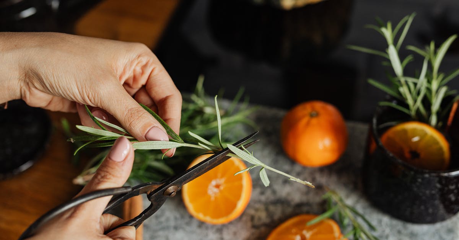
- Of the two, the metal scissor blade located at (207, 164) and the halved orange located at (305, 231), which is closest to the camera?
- The metal scissor blade.
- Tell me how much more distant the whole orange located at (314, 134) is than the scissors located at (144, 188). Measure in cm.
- 13.2cm.
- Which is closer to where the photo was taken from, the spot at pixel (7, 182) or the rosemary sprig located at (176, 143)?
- The rosemary sprig located at (176, 143).
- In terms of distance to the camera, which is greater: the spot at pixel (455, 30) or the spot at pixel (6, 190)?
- The spot at pixel (455, 30).
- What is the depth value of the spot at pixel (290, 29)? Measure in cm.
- 74.1cm.
